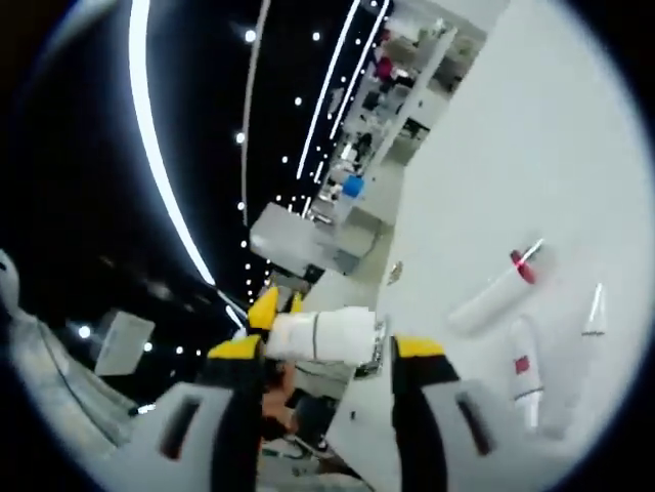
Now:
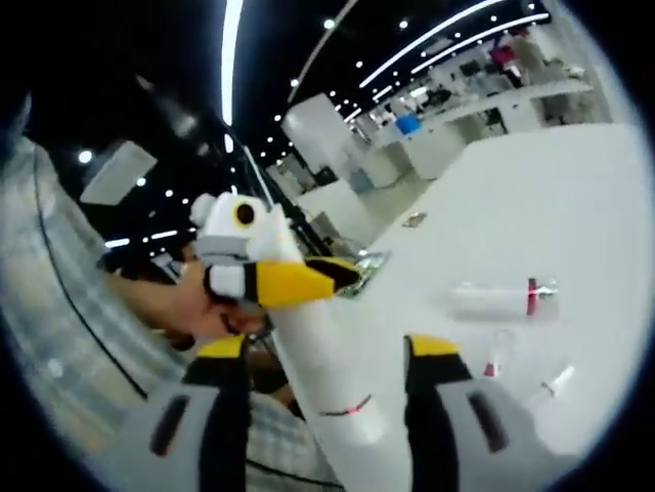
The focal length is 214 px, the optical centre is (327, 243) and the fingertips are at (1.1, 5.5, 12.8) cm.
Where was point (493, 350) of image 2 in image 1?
[517, 342]
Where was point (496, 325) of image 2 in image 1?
[509, 317]
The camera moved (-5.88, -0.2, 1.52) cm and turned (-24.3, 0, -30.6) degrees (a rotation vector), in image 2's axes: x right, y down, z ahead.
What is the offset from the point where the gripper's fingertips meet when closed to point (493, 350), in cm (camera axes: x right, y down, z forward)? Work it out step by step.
In image 1: (517, 342)
Lens distortion: too large to triangulate
Depth ≈ 15.5 cm
Right of the camera ≈ 17.9 cm
Down from the camera ≈ 11.5 cm
Offset = (right, down, depth) - fingertips = (17.9, 11.5, 15.5) - (1.1, 5.5, 12.8) = (16.8, 6.0, 2.7) cm
Between the fingers? no
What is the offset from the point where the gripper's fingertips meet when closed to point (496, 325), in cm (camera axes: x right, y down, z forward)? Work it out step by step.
In image 1: (509, 317)
Lens distortion: too large to triangulate
Depth ≈ 19.0 cm
Right of the camera ≈ 21.3 cm
Down from the camera ≈ 10.3 cm
Offset = (right, down, depth) - fingertips = (21.3, 10.3, 19.0) - (1.1, 5.5, 12.8) = (20.2, 4.8, 6.2) cm
Between the fingers? no
